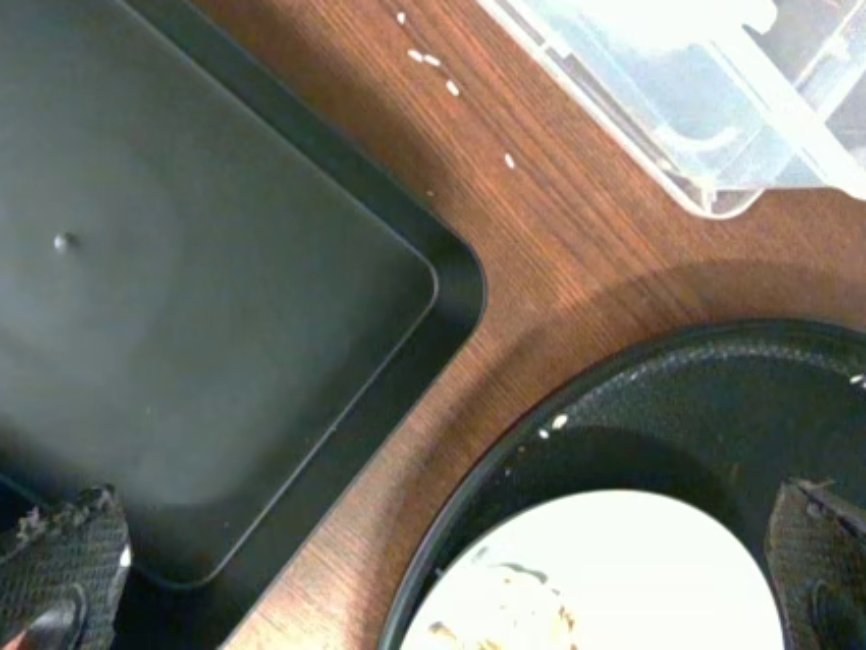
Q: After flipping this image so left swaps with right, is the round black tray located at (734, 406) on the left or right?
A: Left
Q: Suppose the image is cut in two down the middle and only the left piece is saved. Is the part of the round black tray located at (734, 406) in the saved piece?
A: No
